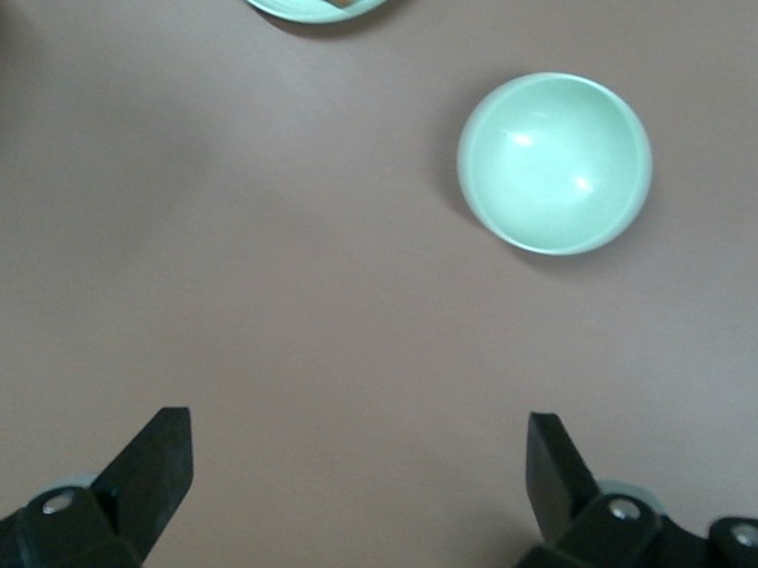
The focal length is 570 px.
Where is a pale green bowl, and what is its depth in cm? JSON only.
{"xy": [554, 158], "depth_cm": 46.7}
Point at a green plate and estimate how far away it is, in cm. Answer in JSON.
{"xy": [289, 6], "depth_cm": 49.4}
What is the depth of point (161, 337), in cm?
50.8
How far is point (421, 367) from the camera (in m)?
0.48
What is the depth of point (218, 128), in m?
0.51
